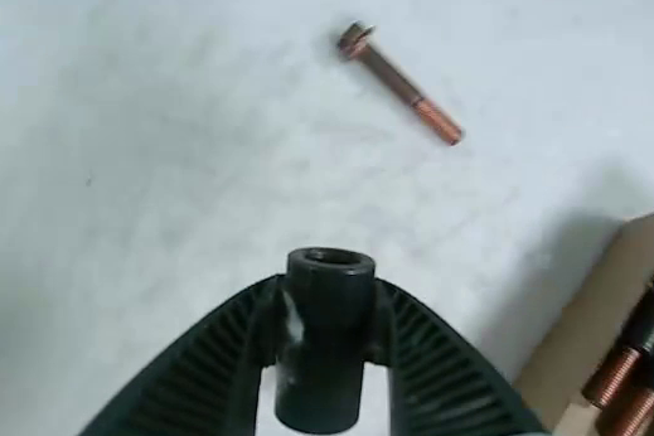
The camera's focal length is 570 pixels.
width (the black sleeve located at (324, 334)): 2 cm
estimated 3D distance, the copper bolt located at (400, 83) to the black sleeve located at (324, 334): 16 cm
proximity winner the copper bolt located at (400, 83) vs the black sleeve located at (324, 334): The black sleeve
